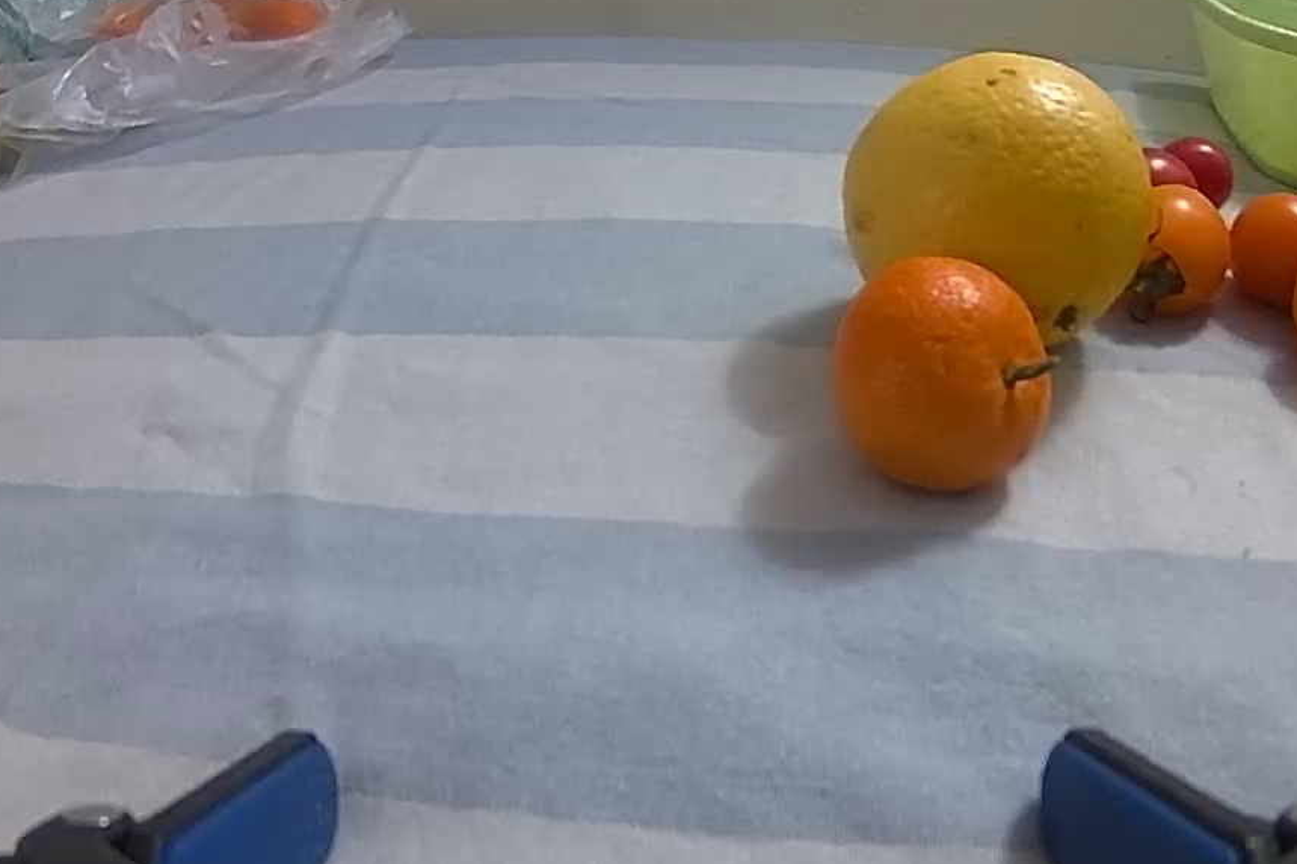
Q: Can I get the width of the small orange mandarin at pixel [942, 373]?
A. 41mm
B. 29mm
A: A
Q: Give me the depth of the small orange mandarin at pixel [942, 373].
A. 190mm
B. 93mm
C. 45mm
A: A
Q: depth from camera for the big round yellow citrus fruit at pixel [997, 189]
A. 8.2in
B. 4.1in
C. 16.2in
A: A
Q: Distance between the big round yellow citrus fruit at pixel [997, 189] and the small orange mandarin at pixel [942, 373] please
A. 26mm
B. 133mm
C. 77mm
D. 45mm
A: D
